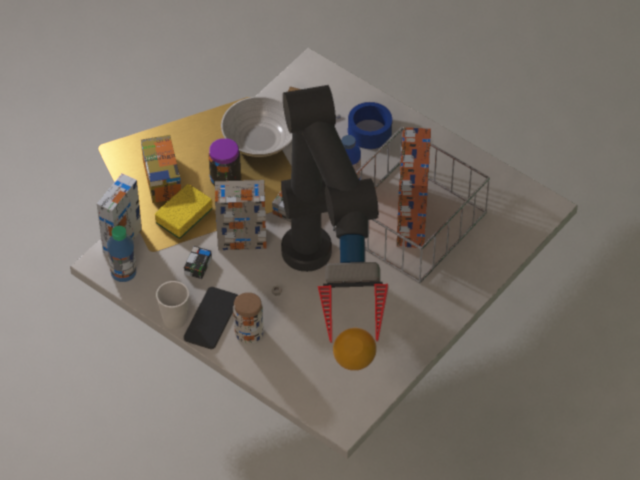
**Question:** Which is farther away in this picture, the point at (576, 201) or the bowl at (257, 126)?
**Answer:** Probably the point at (576, 201).

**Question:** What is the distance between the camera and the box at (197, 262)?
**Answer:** Roughly 4.8 m.

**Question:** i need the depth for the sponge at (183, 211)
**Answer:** I'd say 4.8 m.

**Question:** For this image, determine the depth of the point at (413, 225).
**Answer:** Estimated at 4.8 m.

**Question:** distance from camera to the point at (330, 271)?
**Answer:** The depth is 4.4 m.

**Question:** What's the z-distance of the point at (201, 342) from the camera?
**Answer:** Its depth is about 4.7 m.

